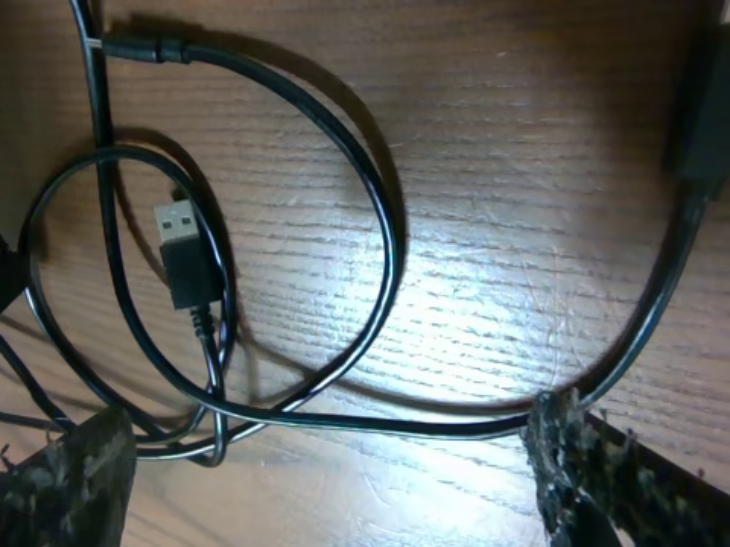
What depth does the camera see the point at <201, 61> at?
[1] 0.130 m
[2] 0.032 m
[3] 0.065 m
[1]
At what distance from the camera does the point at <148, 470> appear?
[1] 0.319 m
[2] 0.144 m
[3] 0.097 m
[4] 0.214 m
[4]
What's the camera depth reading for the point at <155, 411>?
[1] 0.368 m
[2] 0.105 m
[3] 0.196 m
[3]
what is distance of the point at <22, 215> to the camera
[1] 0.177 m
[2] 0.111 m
[1]
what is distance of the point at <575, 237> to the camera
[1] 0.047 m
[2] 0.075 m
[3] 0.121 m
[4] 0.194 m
[3]
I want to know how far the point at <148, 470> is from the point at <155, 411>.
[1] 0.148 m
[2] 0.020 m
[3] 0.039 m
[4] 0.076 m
[3]
